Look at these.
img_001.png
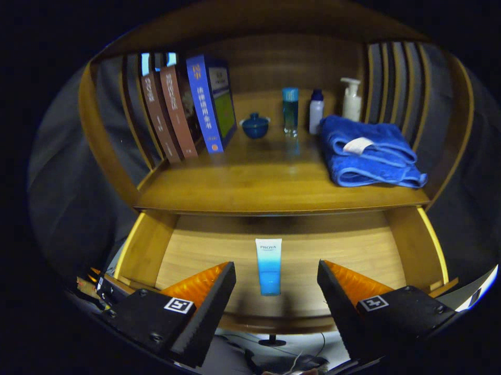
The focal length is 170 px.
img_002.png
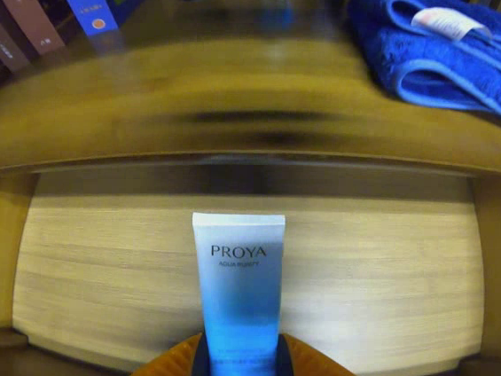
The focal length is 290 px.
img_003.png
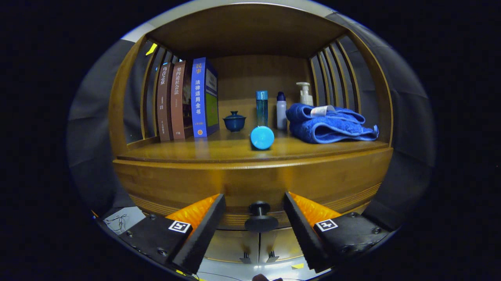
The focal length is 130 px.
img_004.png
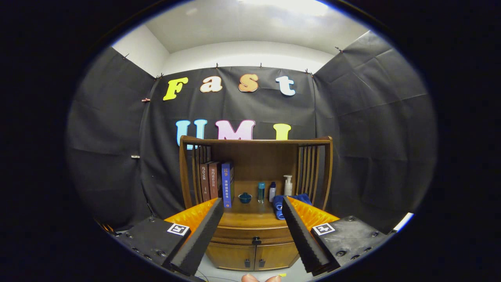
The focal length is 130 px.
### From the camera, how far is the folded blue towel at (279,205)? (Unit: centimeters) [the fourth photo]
48.4 cm

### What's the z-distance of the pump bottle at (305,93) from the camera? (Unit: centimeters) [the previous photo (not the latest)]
36.6 cm

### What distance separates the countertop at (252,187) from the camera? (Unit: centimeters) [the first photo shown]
26.5 cm

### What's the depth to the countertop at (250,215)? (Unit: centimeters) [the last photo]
50.8 cm

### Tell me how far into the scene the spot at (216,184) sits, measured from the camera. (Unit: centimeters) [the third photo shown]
13.2 cm

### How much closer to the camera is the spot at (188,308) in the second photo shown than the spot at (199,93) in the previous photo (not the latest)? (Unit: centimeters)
8.8 cm

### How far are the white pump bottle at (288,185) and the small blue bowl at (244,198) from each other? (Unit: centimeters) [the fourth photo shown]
24.6 cm

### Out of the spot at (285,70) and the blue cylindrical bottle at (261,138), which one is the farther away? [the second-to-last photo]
the spot at (285,70)

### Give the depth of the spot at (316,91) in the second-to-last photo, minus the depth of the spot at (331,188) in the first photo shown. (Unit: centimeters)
18.8 cm

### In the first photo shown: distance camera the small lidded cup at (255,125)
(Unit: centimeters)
37.1 cm

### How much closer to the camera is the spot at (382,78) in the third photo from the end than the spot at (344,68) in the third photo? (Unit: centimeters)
7.7 cm

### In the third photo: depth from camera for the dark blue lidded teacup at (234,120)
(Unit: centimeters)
36.2 cm

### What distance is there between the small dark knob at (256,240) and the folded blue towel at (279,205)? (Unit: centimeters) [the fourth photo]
21.0 cm

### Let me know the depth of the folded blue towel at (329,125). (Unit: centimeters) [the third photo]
17.8 cm

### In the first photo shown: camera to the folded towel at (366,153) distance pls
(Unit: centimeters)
20.1 cm

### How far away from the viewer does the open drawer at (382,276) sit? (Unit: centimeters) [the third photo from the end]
20.4 cm

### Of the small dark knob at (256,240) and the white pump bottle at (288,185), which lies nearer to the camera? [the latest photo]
the small dark knob

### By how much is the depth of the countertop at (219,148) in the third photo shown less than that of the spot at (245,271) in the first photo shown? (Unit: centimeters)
6.3 cm

